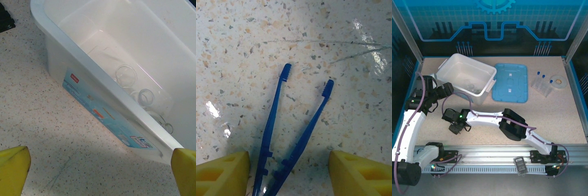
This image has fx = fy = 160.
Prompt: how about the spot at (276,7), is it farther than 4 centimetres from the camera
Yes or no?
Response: yes

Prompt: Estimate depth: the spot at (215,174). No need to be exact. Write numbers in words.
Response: seven centimetres

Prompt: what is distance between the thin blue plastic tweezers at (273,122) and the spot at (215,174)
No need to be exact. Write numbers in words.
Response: four centimetres

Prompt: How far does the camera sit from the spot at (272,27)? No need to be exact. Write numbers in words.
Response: nine centimetres

